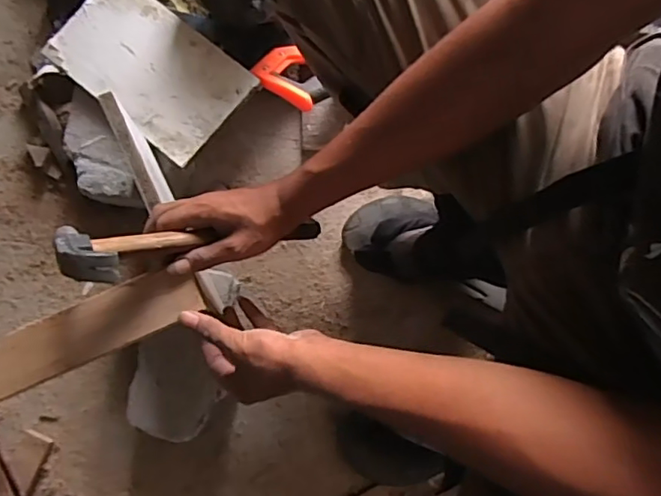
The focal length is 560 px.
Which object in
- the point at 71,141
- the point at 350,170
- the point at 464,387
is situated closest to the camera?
the point at 464,387

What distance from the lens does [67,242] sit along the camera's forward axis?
450 mm

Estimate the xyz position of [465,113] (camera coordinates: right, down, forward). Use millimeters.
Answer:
(97, -98, 410)

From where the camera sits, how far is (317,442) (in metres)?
0.714

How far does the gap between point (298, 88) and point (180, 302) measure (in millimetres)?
327

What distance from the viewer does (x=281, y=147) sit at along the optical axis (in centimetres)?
76.7

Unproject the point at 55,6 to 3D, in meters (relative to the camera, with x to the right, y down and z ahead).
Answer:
(-0.401, -0.353, 0.791)

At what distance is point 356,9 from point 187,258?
10.35 inches

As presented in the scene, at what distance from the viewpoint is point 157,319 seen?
50.6 cm

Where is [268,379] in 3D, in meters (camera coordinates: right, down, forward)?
(-0.055, 0.115, 0.494)

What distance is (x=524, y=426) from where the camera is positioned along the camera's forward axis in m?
0.344

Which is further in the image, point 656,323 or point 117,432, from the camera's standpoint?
point 117,432

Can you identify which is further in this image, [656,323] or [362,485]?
[362,485]

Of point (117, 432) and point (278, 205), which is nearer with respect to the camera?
point (278, 205)

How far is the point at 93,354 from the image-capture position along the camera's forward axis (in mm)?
502

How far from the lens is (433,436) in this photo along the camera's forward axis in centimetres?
38.6

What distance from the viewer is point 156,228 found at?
0.516 m

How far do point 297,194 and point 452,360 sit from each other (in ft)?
0.628

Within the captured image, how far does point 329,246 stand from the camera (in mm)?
753

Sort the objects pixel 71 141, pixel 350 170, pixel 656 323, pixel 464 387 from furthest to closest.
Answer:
pixel 71 141 → pixel 350 170 → pixel 464 387 → pixel 656 323

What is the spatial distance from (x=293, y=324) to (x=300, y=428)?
5.18 inches

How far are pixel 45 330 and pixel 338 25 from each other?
0.380 m

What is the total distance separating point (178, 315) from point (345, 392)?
0.177 metres
